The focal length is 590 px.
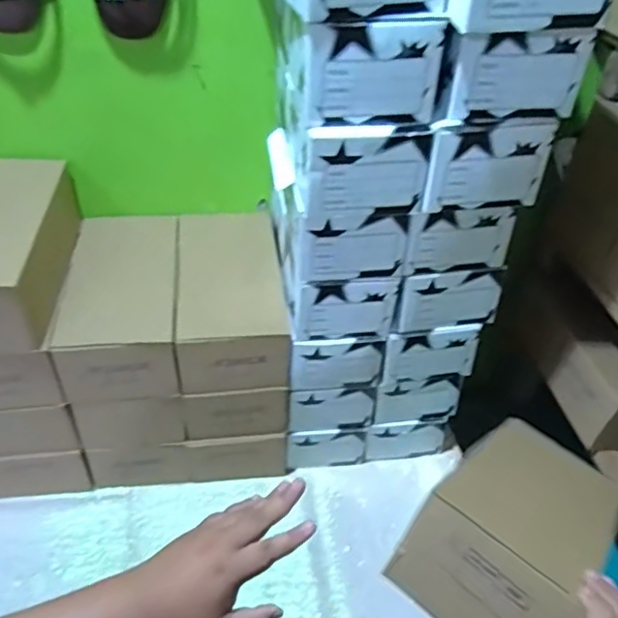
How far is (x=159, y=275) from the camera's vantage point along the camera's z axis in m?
0.786

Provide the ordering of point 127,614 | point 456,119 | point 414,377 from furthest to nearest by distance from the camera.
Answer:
1. point 414,377
2. point 456,119
3. point 127,614

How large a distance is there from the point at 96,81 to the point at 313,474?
632 mm

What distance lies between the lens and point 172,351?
0.697 m

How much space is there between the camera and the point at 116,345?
2.220 feet

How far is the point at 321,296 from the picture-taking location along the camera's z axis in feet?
2.246

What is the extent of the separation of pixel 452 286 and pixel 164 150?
445 mm

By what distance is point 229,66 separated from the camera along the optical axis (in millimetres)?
767

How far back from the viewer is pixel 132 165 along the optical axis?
2.735ft

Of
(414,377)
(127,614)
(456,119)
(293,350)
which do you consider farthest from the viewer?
(414,377)

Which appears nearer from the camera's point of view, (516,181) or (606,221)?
(516,181)

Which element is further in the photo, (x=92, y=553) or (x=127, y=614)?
(x=92, y=553)

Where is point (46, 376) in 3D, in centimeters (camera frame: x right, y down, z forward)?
(-31.6, 8.1, 70.1)

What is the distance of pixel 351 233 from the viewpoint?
0.633 metres

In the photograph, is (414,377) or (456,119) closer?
(456,119)

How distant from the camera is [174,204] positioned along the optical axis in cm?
88.1

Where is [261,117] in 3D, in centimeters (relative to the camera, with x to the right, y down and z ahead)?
(-6.8, -26.7, 82.3)

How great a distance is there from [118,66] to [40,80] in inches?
4.00

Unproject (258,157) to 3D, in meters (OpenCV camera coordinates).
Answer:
(-0.075, -0.222, 0.863)

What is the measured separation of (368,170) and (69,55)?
422mm

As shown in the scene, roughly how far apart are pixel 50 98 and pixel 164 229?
22.2cm

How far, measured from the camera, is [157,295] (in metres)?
0.752

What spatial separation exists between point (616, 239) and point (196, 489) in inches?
26.87
